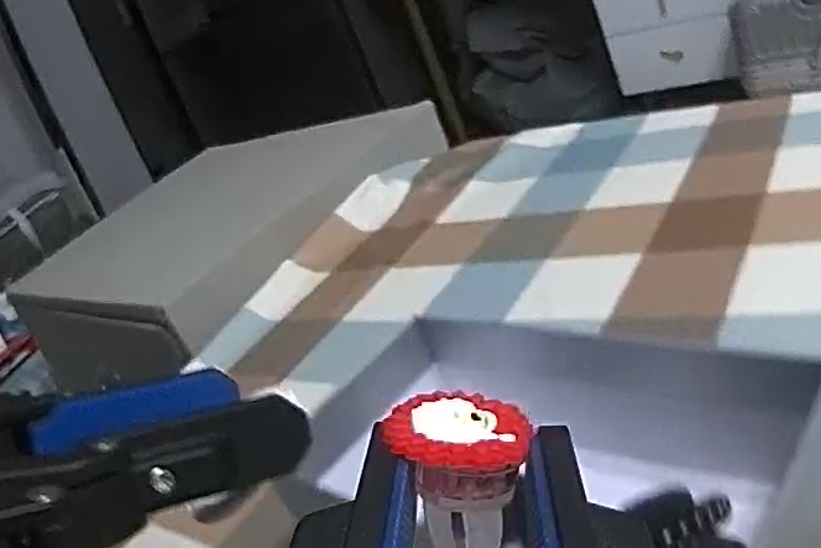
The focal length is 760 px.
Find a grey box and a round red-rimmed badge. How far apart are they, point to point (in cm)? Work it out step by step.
Grey box: pixel (152, 280), depth: about 57.6 cm
Round red-rimmed badge: pixel (461, 431), depth: about 11.3 cm
Offset across the image: about 25.7 cm
Depth offset = 57.6 - 11.3 = 46.3 cm
Straight-line distance = sqrt(offset across the image^2 + depth offset^2) = sqrt(25.7^2 + 46.3^2) = 53.0 cm
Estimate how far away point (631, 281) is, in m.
0.413
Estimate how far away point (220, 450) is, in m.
0.149
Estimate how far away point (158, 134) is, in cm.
274.2
